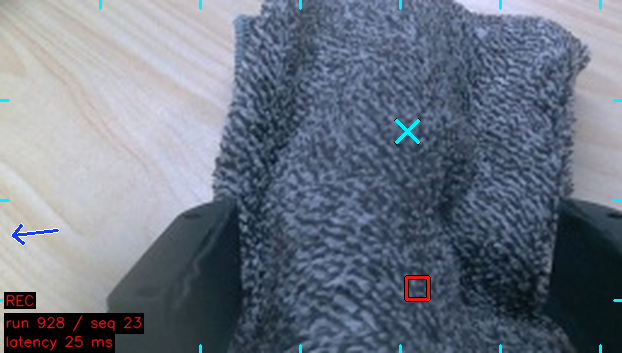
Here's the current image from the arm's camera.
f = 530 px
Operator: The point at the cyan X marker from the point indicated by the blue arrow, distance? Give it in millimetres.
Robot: Straight-line distance, the point at the cyan X marker to the point indicated by the blue arrow: 132 millimeters.
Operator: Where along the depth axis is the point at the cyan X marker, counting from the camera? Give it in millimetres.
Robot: The distance between the camera and the point at the cyan X marker comes out to 92 millimeters.
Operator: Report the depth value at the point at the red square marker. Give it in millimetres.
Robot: The point at the red square marker is at a depth of 76 millimeters.
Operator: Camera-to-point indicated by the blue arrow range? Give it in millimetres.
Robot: Looking through the camera, the point indicated by the blue arrow is about 165 millimeters away.
